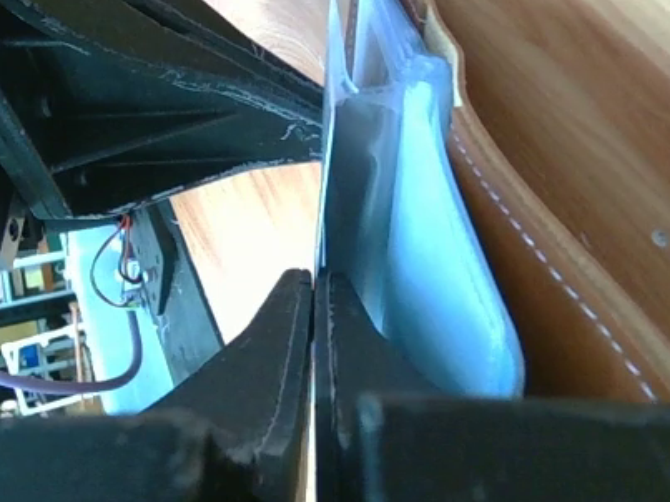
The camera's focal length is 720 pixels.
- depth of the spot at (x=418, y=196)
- 12.4cm
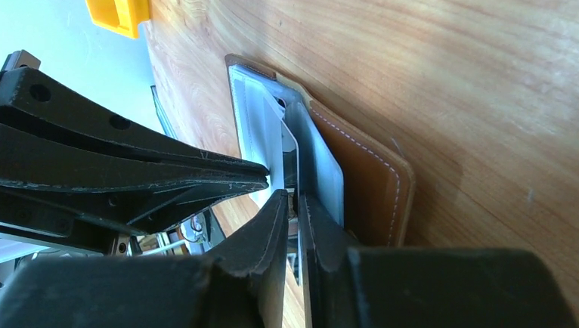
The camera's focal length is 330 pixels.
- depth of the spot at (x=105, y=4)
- 48.6cm
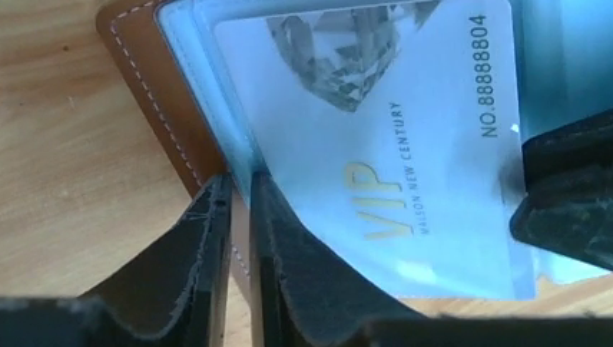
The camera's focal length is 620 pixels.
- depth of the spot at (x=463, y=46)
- 11.4cm
